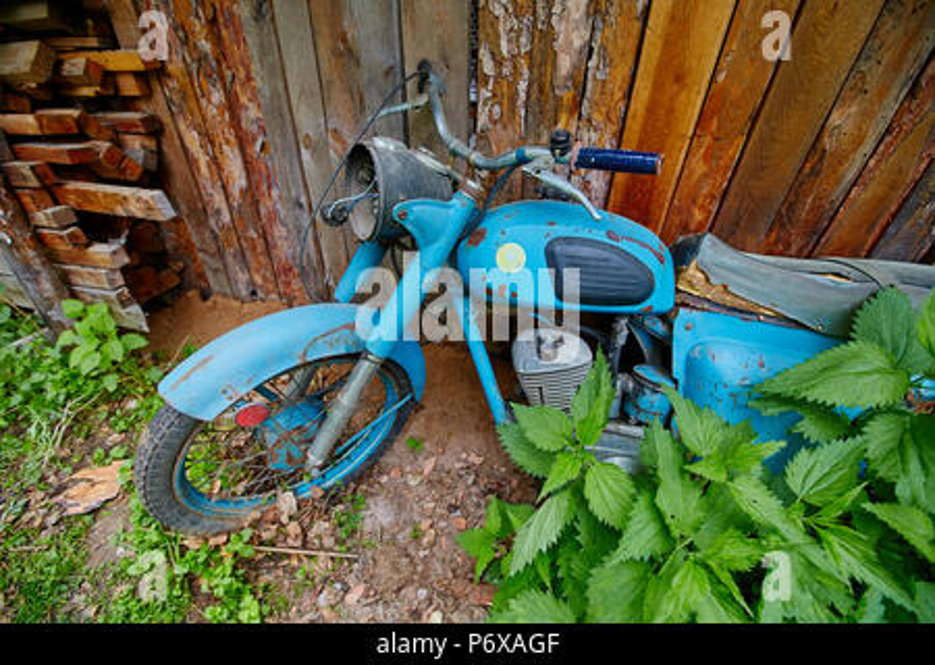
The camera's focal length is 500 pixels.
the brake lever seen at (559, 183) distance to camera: 33.1 inches
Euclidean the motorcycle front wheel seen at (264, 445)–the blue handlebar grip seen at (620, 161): 36.2 inches
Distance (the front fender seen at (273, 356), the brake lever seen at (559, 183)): 23.8 inches
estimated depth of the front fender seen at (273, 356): 36.9 inches
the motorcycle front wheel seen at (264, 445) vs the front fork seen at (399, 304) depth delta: 7.3 inches
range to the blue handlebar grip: 32.3 inches
